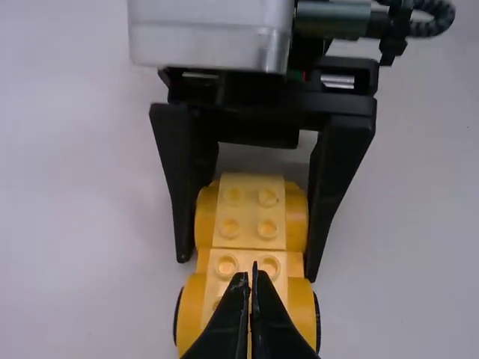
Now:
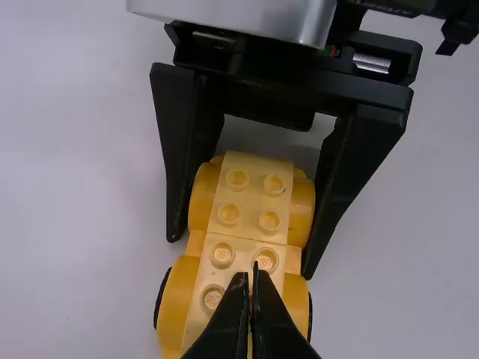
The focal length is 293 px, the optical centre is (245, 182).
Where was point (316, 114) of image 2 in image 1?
[300, 131]
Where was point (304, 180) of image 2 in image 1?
[297, 191]
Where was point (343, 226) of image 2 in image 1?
[338, 231]
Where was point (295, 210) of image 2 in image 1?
[290, 218]
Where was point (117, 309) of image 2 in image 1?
[138, 328]
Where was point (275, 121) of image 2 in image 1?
[265, 143]
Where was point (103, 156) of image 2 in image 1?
[114, 191]
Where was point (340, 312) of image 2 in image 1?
[344, 310]
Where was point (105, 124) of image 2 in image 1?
[113, 162]
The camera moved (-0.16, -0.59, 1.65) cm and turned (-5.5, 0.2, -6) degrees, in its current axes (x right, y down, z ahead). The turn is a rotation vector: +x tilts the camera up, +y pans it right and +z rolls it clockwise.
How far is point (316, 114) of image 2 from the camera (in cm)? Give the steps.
Match in image 1: (300, 131)
Lens distortion: small
With the camera's turn undone = (300, 131) rotated by (5.5, -0.2, 6) degrees = (307, 108)
Parallax in x = 307 − 316 = -9 px, too small to triangulate
Depth by eye ≈ 19.9 cm
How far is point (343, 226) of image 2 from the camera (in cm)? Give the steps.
Match in image 1: (338, 231)
Lens distortion: small
With the camera's turn undone = (338, 231) rotated by (5.5, -0.2, 6) degrees = (332, 212)
Parallax in y = 212 − 226 = -14 px
Pixels from centre = 212 − 182 = 30 px
Depth = (focal length × move down − pixels from centre × move ahead) ÷ parallax = (293 × (-0.59) − 30 × 1.65) ÷ (-14) = (-172.87 − 49.5) ÷ (-14) = -222.37 ÷ (-14) = 15.9 cm
